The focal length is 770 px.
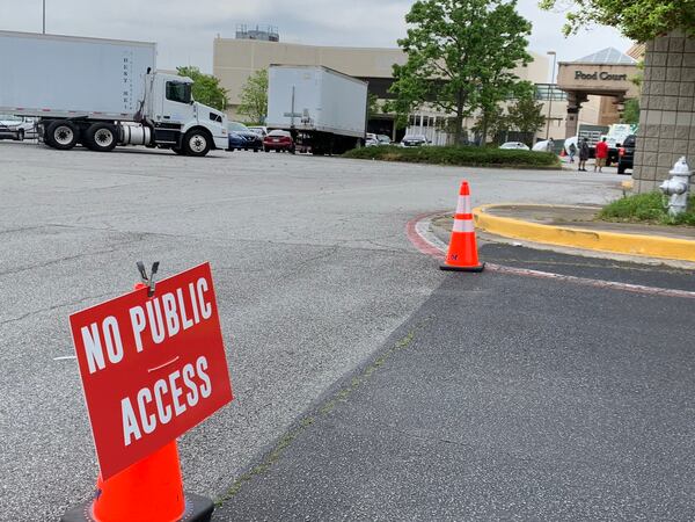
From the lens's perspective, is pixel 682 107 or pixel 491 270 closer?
pixel 491 270

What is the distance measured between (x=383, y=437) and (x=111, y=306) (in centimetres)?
177

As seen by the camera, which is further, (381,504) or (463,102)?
(463,102)

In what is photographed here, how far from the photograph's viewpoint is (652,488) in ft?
10.6

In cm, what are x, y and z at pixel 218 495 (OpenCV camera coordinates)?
(-51, 93, 306)

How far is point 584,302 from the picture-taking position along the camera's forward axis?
657cm

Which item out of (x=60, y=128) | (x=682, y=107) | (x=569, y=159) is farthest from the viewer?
(x=569, y=159)

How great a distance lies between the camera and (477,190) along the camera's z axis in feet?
63.3

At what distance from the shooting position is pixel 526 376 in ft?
15.2

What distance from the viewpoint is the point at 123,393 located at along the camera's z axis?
2.40 meters

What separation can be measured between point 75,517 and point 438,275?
17.1 ft

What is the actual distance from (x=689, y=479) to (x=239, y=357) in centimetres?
262

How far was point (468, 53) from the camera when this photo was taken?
3766 centimetres

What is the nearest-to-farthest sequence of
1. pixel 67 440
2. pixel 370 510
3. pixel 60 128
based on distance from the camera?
pixel 370 510 < pixel 67 440 < pixel 60 128

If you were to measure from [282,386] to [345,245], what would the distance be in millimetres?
4792

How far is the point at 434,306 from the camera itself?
621 centimetres

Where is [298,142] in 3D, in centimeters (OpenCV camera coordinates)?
(-250, -602, 3891)

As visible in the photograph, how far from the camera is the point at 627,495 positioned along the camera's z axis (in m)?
3.17

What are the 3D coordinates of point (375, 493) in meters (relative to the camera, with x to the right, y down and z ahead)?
(0.12, 0.95, 3.12)

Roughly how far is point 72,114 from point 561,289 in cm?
2452

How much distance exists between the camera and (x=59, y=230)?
9227mm

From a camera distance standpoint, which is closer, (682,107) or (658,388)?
(658,388)

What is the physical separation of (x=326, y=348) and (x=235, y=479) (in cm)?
191
